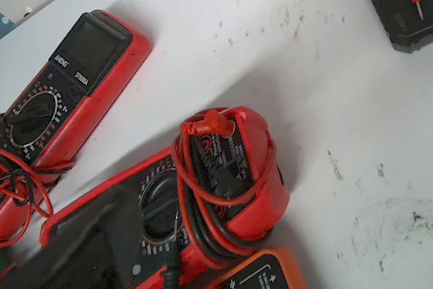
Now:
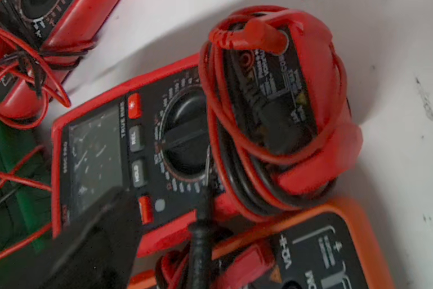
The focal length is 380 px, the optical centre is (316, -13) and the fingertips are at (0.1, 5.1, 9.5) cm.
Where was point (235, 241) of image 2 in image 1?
out of view
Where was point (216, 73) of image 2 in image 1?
[184, 154]
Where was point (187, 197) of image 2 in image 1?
[159, 257]
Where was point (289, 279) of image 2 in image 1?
out of view
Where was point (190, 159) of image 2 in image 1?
[161, 228]
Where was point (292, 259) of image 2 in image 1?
out of view
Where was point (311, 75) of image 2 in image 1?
[250, 148]
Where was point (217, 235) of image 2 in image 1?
out of view
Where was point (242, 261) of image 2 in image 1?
out of view
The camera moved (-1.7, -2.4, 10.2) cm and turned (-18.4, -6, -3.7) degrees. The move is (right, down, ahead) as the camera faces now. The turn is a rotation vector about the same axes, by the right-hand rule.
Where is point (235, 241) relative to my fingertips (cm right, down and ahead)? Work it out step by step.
In image 1: out of view, so can't triangulate
Estimated depth ~ 17.8 cm
Right of the camera ~ -3.8 cm
Down from the camera ~ 11.1 cm
From the fingertips = (right, down, depth) - fingertips = (-3.8, 11.1, 17.8) - (0.1, 5.1, 9.5) = (-3.9, 6.0, 8.3) cm
Between the fingers? no
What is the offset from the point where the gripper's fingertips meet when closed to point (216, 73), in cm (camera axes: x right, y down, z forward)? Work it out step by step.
In image 1: (184, 154)
Lens distortion: small, but non-square pixels can throw off triangulation
Estimated depth ~ 16.9 cm
Right of the camera ~ -4.5 cm
Down from the camera ~ 3.6 cm
From the fingertips = (right, down, depth) - fingertips = (-4.5, 3.6, 16.9) - (0.1, 5.1, 9.5) = (-4.6, -1.5, 7.4) cm
Between the fingers? no
